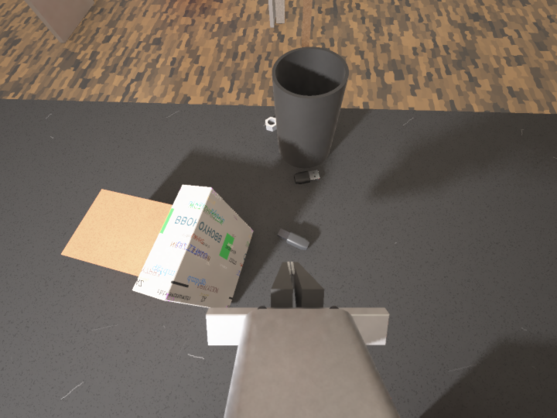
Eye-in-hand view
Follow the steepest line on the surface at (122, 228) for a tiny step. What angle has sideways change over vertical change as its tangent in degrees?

90

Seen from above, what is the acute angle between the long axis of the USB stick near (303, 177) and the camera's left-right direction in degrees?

10

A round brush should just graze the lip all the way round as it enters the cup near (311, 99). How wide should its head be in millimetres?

62

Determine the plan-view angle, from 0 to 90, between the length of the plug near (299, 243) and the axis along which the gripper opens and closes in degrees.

27

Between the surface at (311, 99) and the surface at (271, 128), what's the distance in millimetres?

124

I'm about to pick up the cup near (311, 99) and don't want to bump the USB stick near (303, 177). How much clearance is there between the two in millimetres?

8

